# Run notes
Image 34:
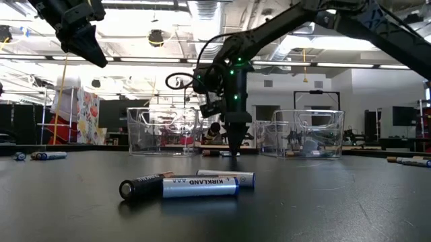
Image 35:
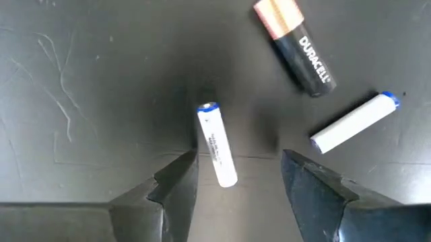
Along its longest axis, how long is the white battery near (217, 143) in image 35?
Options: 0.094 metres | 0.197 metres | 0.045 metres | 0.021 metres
0.045 metres
